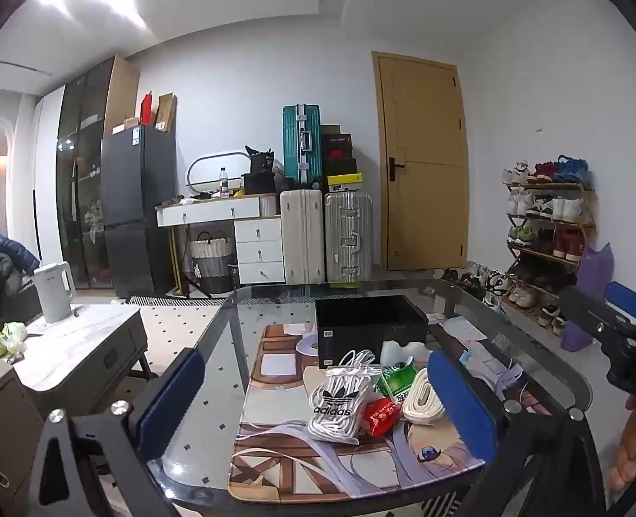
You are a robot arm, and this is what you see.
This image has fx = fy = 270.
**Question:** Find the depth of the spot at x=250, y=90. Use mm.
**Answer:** Around 2051 mm

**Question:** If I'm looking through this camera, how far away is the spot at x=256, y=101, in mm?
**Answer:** Around 2080 mm

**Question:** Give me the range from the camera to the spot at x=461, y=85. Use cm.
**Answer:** Around 202.0 cm

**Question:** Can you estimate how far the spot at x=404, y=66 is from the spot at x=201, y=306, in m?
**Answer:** Around 2.795 m

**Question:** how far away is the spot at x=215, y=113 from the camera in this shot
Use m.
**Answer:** Around 2.084 m

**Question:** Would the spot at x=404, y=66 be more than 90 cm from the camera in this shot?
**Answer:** Yes

